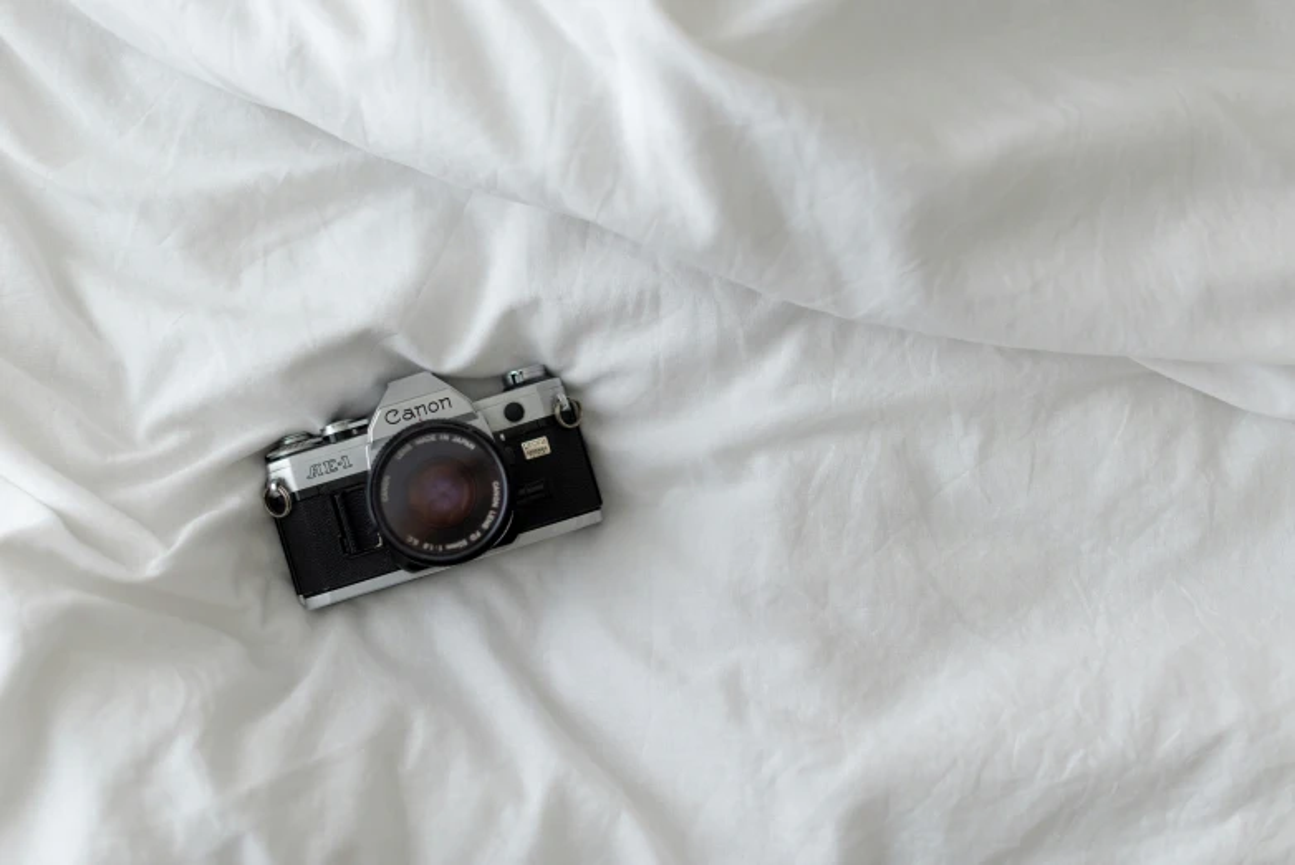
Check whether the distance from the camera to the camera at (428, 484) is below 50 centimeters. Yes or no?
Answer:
no
